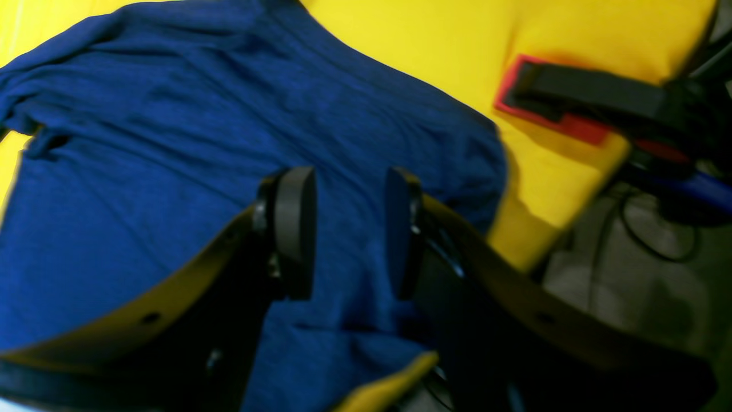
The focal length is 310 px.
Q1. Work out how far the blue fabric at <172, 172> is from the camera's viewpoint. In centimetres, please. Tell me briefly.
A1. The blue fabric at <172, 172> sits 25.8 cm from the camera.

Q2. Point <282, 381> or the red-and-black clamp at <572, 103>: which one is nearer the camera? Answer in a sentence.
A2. Between point <282, 381> and the red-and-black clamp at <572, 103>, the one more in the foreground is the red-and-black clamp at <572, 103>.

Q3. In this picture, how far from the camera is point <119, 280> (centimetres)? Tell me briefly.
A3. The range from the camera to point <119, 280> is 29.2 cm.

